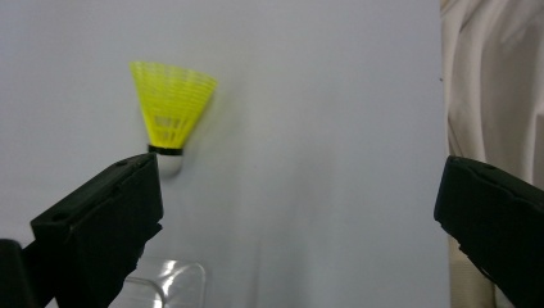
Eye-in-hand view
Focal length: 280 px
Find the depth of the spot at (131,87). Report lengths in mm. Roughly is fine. 247 mm
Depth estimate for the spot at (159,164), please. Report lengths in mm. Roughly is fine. 207 mm
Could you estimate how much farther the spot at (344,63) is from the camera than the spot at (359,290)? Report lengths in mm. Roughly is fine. 37 mm
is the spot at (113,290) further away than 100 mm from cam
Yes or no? no
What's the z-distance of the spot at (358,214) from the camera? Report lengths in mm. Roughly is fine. 213 mm
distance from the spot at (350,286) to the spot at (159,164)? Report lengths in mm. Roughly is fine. 167 mm
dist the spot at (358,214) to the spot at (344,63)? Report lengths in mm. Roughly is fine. 128 mm
